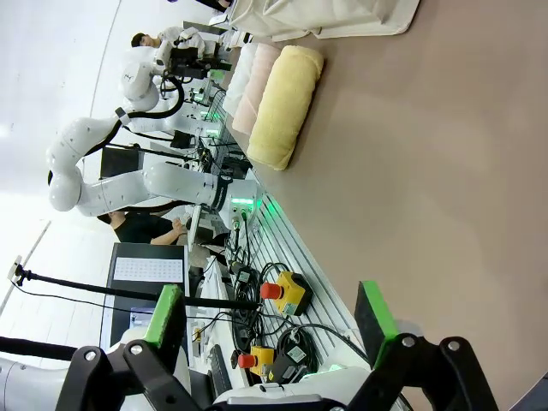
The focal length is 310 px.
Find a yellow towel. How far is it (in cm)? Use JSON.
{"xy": [297, 68], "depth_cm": 46.4}
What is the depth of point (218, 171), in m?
2.210
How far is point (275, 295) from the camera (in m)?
0.666
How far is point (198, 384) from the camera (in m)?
1.088
